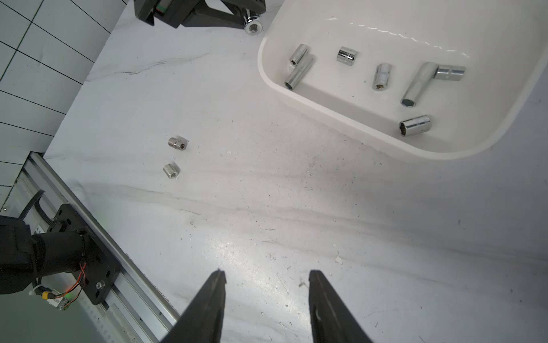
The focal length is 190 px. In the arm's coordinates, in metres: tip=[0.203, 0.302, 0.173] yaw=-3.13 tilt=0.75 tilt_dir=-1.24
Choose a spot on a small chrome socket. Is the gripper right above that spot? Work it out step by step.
Small chrome socket: pixel (417, 125)
Spot straight below the gripper: (304, 246)
Gap right in the picture ≈ 0.132 m
Gap up in the picture ≈ 0.125 m
Picture right, in the arm's axes = (cos(yaw), sin(yaw)) = (cos(-3.13), sin(-3.13)) = (-1.000, -0.012)
Picture up, in the arm's axes = (-sin(yaw), cos(yaw)) = (0.012, -1.000)
Move = gap right × picture right + gap up × picture up = 0.132 × (-1.000, -0.012) + 0.125 × (0.012, -1.000) = (-0.131, -0.127) m
Goal = tip + move = (0.203, 0.302) + (-0.131, -0.127) = (0.072, 0.175) m
Length of the move = √((-0.131)² + (-0.127)²) = 0.182 m
Lined up (within 0.02 m)? 0.182 ≥ 0.02, so no
